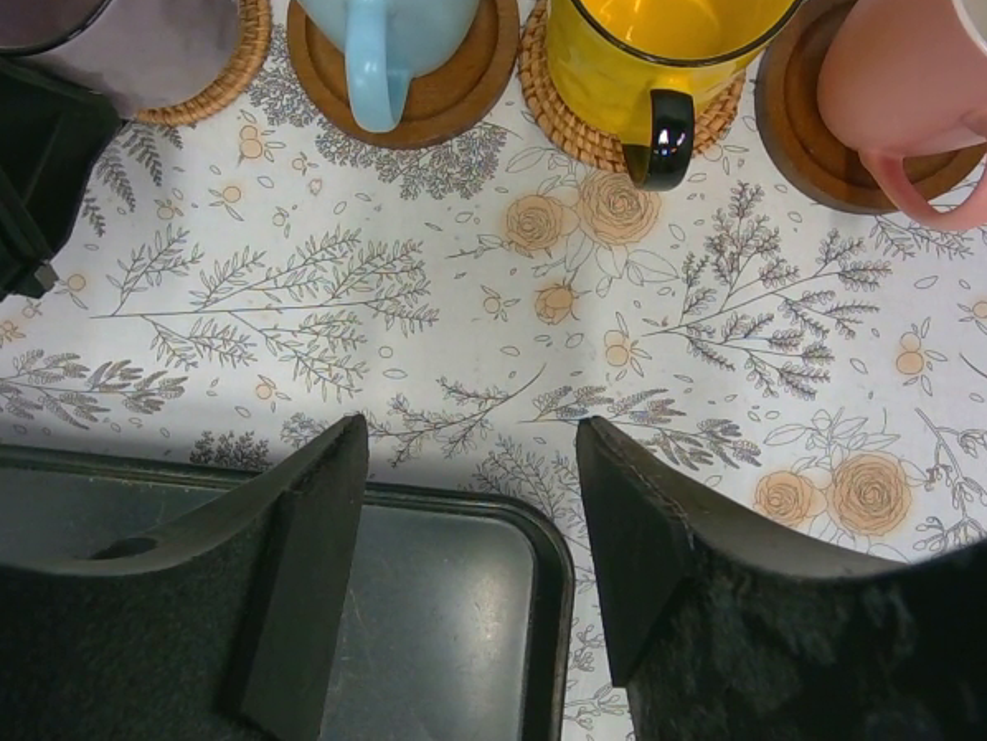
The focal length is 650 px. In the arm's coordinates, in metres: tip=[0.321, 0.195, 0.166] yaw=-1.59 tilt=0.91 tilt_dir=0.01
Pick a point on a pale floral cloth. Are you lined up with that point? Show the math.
Pale floral cloth: pixel (438, 312)
Going straight down, the gripper lands at: (487, 402)
Gap right in the image ≈ -0.024 m
Gap up in the image ≈ 0.043 m
Image right, in the arm's axes = (cos(yaw), sin(yaw)) = (cos(-1.59), sin(-1.59)) = (-0.019, -1.000)
Image up, in the arm's axes = (-sin(yaw), cos(yaw)) = (1.000, -0.019)
Move = gap right · image right + gap up · image up = -0.024 · (-0.019, -1.000) + 0.043 · (1.000, -0.019) = (0.043, 0.023) m
Goal = tip + move = (0.321, 0.195) + (0.043, 0.023) = (0.364, 0.218) m
Length of the move = √(0.043² + 0.023²) = 0.049 m
Lined up (within 0.02 m)? 0.049 ≥ 0.02, so no
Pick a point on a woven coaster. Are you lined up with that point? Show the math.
Woven coaster: pixel (253, 43)
Going straight down, the gripper lands at: (487, 402)
Gap right in the image ≈ -0.110 m
Gap up in the image ≈ 0.171 m
Image right, in the arm's axes = (cos(yaw), sin(yaw)) = (cos(-1.59), sin(-1.59)) = (-0.019, -1.000)
Image up, in the arm's axes = (-sin(yaw), cos(yaw)) = (1.000, -0.019)
Move = gap right · image right + gap up · image up = -0.110 · (-0.019, -1.000) + 0.171 · (1.000, -0.019) = (0.173, 0.107) m
Goal = tip + move = (0.321, 0.195) + (0.173, 0.107) = (0.494, 0.302) m
Length of the move = √(0.173² + 0.107²) = 0.203 m
Lined up (within 0.02 m)? 0.203 ≥ 0.02, so no
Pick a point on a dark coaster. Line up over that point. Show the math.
Dark coaster: pixel (444, 88)
Going straight down, the gripper lands at: (487, 402)
Gap right in the image ≈ -0.020 m
Gap up in the image ≈ 0.147 m
Image right, in the arm's axes = (cos(yaw), sin(yaw)) = (cos(-1.59), sin(-1.59)) = (-0.019, -1.000)
Image up, in the arm's axes = (-sin(yaw), cos(yaw)) = (1.000, -0.019)
Move = gap right · image right + gap up · image up = -0.020 · (-0.019, -1.000) + 0.147 · (1.000, -0.019) = (0.147, 0.017) m
Goal = tip + move = (0.321, 0.195) + (0.147, 0.017) = (0.468, 0.212) m
Length of the move = √(0.147² + 0.017²) = 0.148 m
Already lined up (within 0.02 m)? 0.148 ≥ 0.02, so no
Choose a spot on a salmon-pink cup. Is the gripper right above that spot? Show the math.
Salmon-pink cup: pixel (906, 81)
Going straight down, the gripper lands at: (487, 402)
Gap right in the image ≈ 0.152 m
Gap up in the image ≈ 0.118 m
Image right, in the arm's axes = (cos(yaw), sin(yaw)) = (cos(-1.59), sin(-1.59)) = (-0.019, -1.000)
Image up, in the arm's axes = (-sin(yaw), cos(yaw)) = (1.000, -0.019)
Move = gap right · image right + gap up · image up = 0.152 · (-0.019, -1.000) + 0.118 · (1.000, -0.019) = (0.115, -0.154) m
Goal = tip + move = (0.321, 0.195) + (0.115, -0.154) = (0.436, 0.041) m
Length of the move = √(0.115² + (-0.154)²) = 0.192 m
Lined up (within 0.02 m)? 0.192 ≥ 0.02, so no
